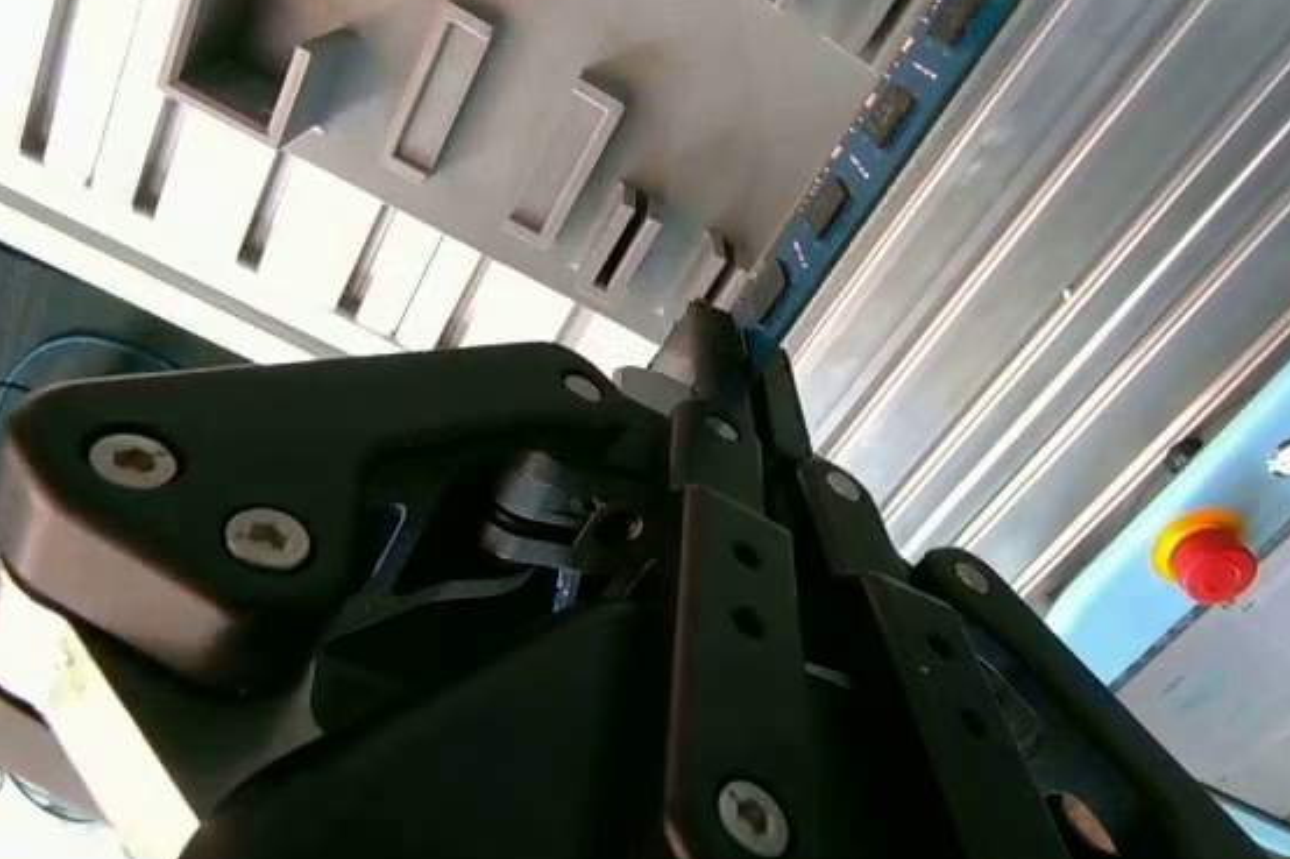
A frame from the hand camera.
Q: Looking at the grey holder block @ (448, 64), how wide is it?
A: 1.8 cm
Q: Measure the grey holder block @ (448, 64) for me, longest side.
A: 5.6 cm
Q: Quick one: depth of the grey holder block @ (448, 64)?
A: 29.5 cm
